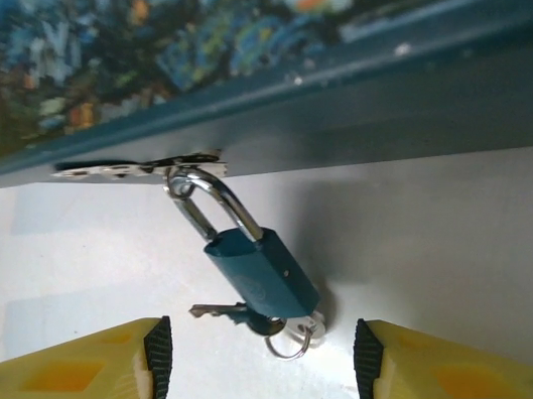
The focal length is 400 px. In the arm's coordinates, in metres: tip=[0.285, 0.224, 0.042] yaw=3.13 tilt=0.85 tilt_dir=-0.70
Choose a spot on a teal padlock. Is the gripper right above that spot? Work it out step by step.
Teal padlock: at (262, 272)
Spot straight below the gripper: (320, 317)
Gap right in the image ≈ -0.002 m
Gap up in the image ≈ 0.015 m
Image right, in the arm's axes = (cos(yaw), sin(yaw)) = (cos(3.13), sin(3.13)) = (-1.000, 0.012)
Image up, in the arm's axes = (-sin(yaw), cos(yaw)) = (-0.012, -1.000)
Move = gap right * image right + gap up * image up = -0.002 * (-1.000, 0.012) + 0.015 * (-0.012, -1.000) = (0.002, -0.015) m
Target = tip + move = (0.285, 0.224) + (0.002, -0.015) = (0.287, 0.209) m
Distance to move = sqrt(0.002^2 + (-0.015)^2) = 0.015 m
Lined up (within 0.02 m)? 0.015 < 0.02, so yes
